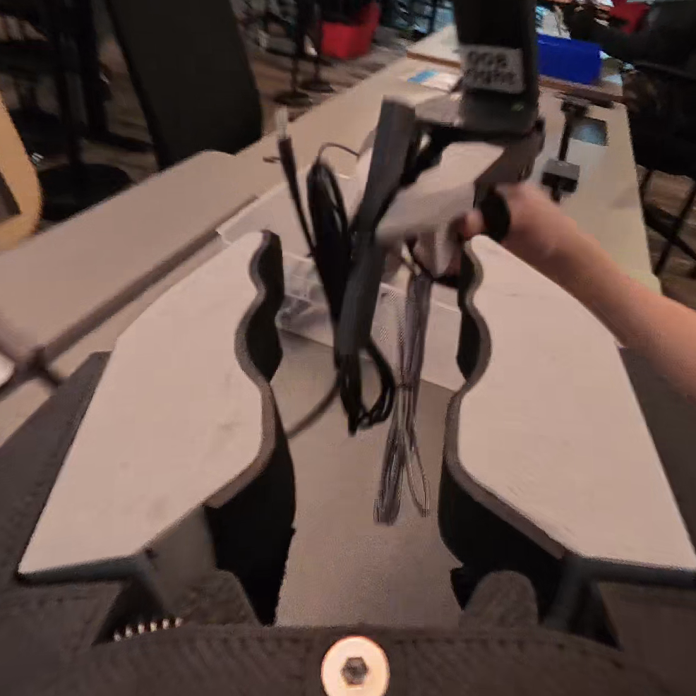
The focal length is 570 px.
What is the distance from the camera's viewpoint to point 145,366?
0.091 metres

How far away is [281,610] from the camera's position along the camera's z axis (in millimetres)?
395

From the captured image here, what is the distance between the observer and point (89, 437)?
0.266 feet

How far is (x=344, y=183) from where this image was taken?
68.2 centimetres

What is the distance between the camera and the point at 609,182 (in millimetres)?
1174

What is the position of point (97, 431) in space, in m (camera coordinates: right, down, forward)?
(-0.034, 0.011, 0.082)

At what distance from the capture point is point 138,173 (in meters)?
2.428

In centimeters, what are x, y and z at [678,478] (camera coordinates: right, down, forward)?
(4.2, 1.6, 7.2)

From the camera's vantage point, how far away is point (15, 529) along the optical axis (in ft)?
0.233

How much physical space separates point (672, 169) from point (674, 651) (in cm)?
239.7

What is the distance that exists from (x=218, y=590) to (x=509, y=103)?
0.329 m

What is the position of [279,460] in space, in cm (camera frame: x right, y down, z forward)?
(-0.9, 1.5, 8.3)

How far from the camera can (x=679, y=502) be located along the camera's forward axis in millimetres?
69

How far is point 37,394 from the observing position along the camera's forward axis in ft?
1.675
